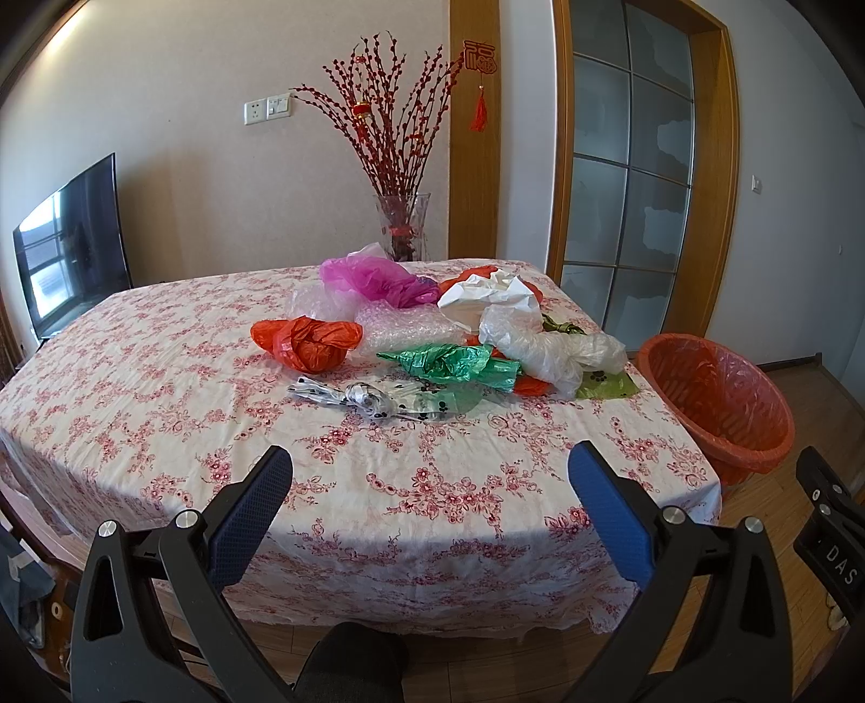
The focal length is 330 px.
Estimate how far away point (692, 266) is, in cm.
132.8
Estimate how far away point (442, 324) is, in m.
0.35
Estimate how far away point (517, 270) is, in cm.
64.3
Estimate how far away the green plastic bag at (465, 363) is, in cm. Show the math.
Physical span ~ 13.5 cm
Opposite edges: (380, 352), (519, 371)
Span in the image = sqrt((519 - 380)**2 + (371 - 352)**2) = 140 px
Distance from the camera = focal length * physical span / span in the image = 330 * 13.5 / 140 = 31.8 cm
